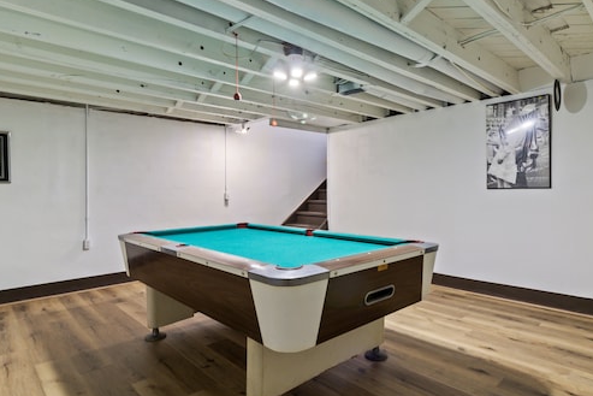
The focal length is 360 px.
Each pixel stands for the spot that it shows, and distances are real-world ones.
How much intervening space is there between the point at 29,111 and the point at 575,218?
5.73 m

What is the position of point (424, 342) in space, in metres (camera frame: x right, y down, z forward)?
(0.99, 1.12, 2.69)

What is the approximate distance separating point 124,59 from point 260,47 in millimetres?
1065

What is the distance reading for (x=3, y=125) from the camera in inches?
157

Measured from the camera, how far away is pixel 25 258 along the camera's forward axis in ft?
13.5

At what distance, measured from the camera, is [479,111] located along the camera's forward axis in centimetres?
387

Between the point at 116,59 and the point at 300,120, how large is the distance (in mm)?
2338

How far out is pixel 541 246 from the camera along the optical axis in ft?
11.2

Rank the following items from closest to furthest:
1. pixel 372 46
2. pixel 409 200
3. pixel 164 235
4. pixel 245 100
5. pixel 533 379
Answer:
pixel 533 379 → pixel 372 46 → pixel 164 235 → pixel 245 100 → pixel 409 200

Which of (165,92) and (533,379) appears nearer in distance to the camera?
(533,379)

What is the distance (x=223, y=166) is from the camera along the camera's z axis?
5634 mm

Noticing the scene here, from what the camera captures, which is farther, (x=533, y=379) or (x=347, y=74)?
(x=347, y=74)

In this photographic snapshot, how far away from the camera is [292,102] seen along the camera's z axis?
168 inches

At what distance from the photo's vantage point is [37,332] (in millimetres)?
3109

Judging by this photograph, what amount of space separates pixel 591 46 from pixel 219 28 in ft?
9.92

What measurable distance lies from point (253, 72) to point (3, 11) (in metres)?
1.59

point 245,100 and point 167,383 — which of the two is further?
point 245,100

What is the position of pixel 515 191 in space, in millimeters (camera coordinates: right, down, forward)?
(2293, -62, 3587)

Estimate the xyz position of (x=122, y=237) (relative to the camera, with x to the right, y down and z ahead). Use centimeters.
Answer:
(-138, 32, 295)

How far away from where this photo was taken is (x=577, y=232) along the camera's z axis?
3.18m

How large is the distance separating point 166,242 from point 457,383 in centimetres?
206

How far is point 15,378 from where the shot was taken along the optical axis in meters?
2.36

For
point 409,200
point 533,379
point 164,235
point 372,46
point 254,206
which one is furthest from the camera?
point 254,206
